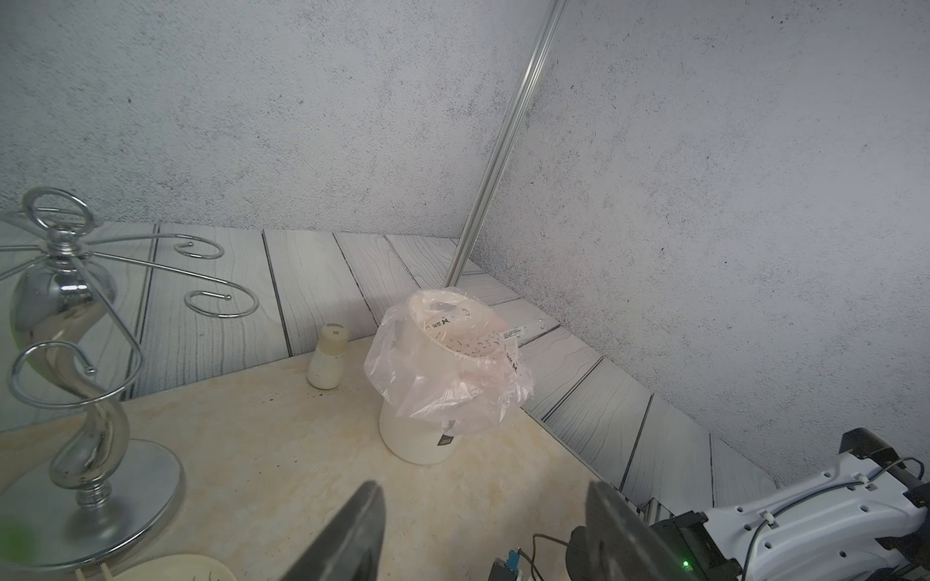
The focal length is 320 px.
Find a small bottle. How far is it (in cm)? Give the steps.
Location: (327, 364)
Edge pixels: (320, 389), (338, 324)
Apparent size = √((338 - 320)² + (389 - 324)²) = 67 px
True size ≈ 12.2 cm
Depth = focal length · true size / apparent size = 320 · 12.2 / 67 = 58.3 cm
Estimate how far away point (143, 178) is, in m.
0.38
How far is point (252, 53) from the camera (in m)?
0.40
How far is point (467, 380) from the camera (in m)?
0.46
